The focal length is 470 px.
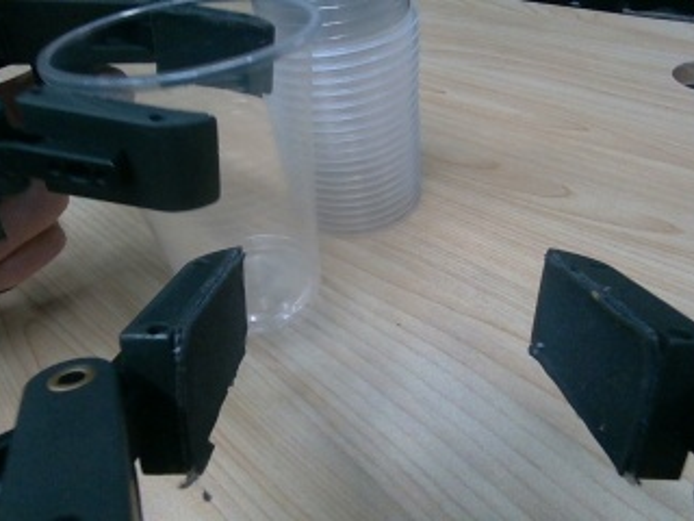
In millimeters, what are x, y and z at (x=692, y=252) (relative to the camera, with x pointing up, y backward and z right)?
(3, -206, 152)

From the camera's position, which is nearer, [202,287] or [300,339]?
[202,287]

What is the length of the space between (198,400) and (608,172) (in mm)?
250

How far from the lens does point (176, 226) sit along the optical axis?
0.143 meters

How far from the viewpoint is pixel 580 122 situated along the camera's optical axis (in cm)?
28.7

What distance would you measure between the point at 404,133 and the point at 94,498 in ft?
0.618

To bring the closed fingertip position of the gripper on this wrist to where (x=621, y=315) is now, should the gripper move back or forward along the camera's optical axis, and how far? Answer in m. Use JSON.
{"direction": "back", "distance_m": 0.039}

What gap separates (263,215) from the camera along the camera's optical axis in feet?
0.487

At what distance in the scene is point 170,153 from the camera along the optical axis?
10.0 centimetres

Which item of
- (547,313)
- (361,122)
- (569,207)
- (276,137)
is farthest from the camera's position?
(569,207)

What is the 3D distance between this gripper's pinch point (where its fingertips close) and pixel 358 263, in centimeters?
11.0

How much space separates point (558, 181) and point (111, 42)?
8.43 inches

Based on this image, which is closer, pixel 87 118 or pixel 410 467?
pixel 87 118

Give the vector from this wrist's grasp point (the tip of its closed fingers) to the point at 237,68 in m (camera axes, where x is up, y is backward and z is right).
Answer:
(0.054, -0.005, -0.036)

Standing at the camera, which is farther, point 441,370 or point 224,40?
point 441,370

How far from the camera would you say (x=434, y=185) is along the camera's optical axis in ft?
0.845

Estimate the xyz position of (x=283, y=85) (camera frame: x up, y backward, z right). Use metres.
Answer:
(0.048, -0.129, -0.018)

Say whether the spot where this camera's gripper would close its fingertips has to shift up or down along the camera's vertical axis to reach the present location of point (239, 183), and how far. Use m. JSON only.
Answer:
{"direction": "up", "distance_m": 0.029}

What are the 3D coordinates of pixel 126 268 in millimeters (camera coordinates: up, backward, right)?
(-4, -236, -111)

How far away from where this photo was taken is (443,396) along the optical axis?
171mm

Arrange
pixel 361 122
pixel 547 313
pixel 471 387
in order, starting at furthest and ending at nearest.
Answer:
pixel 361 122 > pixel 471 387 > pixel 547 313

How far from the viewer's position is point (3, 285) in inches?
7.13

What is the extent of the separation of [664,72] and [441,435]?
0.307m

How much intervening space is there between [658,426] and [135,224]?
0.838 feet

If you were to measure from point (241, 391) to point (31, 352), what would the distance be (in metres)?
0.101

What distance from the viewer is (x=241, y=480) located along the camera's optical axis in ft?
0.514

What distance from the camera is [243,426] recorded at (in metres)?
0.170
